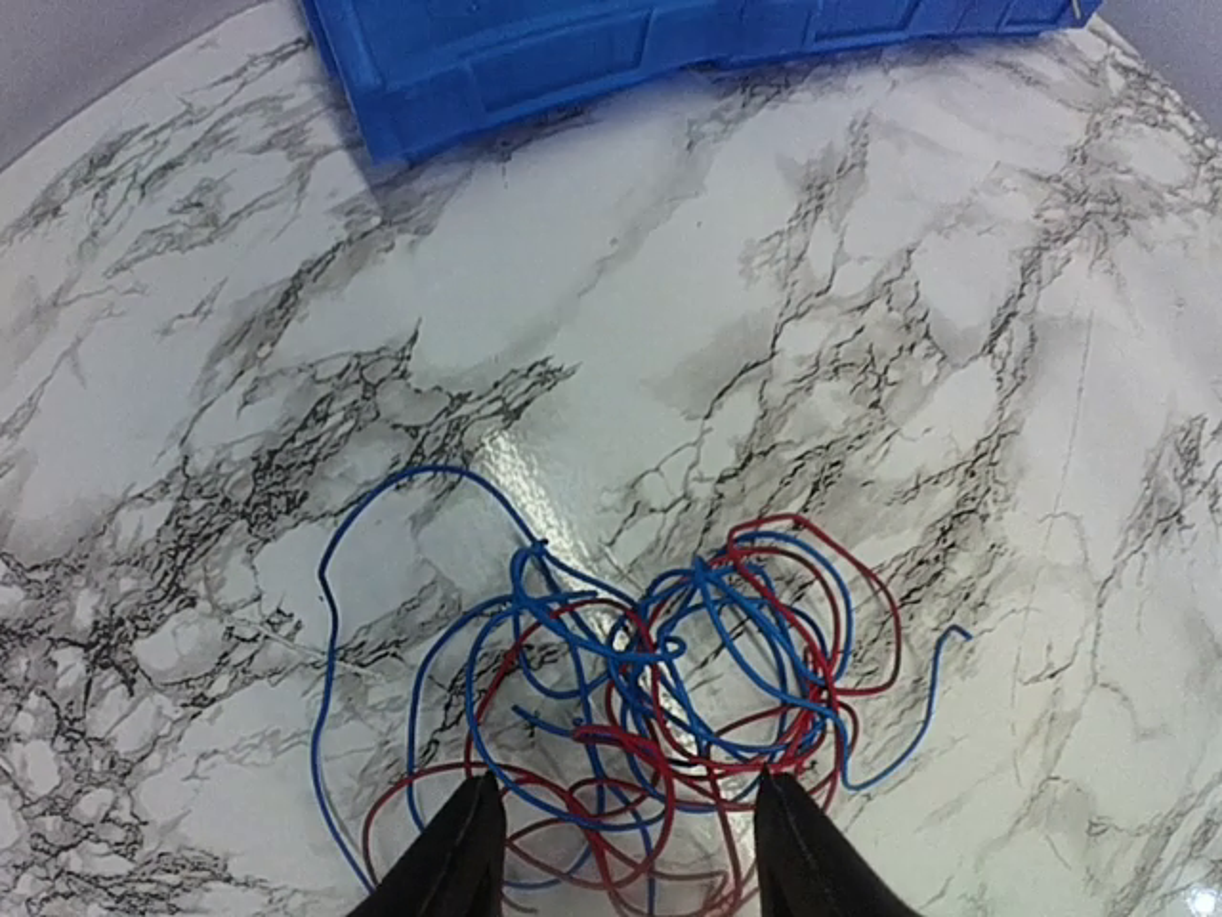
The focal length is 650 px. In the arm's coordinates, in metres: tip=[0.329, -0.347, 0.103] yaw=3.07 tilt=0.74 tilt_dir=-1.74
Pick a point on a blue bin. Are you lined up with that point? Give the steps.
Blue bin: pixel (434, 71)
Going straight down, the gripper lands at: (606, 747)
Gap right in the picture ≈ -0.057 m
Gap up in the picture ≈ 0.202 m
Picture right, in the arm's axes = (cos(yaw), sin(yaw)) = (cos(3.07), sin(3.07)) = (-0.997, 0.072)
Picture up, in the arm's axes = (-sin(yaw), cos(yaw)) = (-0.072, -0.997)
Move = gap right × picture right + gap up × picture up = -0.057 × (-0.997, 0.072) + 0.202 × (-0.072, -0.997) = (0.042, -0.205) m
New position = tip + move = (0.329, -0.347) + (0.042, -0.205) = (0.371, -0.552) m
Length of the move = √(0.042² + (-0.205)²) = 0.209 m
Lined up (within 0.02 m)? 0.209 ≥ 0.02, so no
